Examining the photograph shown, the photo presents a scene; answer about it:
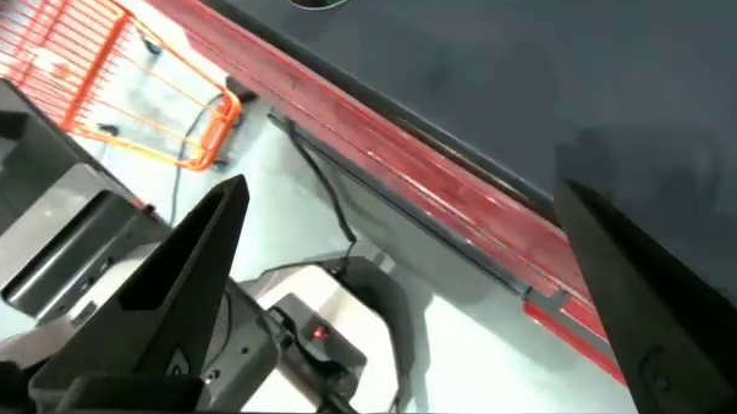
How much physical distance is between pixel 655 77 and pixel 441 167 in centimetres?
12.3

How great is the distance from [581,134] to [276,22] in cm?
20.9

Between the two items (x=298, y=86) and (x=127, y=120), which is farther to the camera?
(x=127, y=120)

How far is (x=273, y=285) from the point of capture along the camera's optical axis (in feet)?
3.841

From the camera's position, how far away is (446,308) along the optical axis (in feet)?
3.840

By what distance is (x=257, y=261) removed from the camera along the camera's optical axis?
1.318 meters

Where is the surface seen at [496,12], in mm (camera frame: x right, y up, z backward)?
(78, 118, -238)

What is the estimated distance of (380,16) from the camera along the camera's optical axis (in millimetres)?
257

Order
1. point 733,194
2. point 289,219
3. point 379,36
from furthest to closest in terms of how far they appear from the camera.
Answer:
1. point 289,219
2. point 379,36
3. point 733,194

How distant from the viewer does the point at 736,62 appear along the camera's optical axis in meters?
0.200

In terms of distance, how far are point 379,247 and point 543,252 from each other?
100.7cm

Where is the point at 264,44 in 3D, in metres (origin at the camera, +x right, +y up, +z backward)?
(-0.070, 0.110, -0.270)

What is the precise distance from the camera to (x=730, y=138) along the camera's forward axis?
0.196 metres

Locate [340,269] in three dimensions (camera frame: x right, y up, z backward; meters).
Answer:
(-0.091, -0.202, -1.304)

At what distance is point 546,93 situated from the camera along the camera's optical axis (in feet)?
0.731

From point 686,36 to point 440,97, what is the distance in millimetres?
133

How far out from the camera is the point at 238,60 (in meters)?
0.305

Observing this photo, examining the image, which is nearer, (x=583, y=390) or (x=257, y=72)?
(x=257, y=72)

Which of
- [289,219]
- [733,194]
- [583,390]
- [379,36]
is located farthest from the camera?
[289,219]

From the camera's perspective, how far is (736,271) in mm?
188

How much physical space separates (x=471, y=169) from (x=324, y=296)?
960 mm

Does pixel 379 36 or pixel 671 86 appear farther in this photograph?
pixel 379 36

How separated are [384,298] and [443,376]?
0.933ft
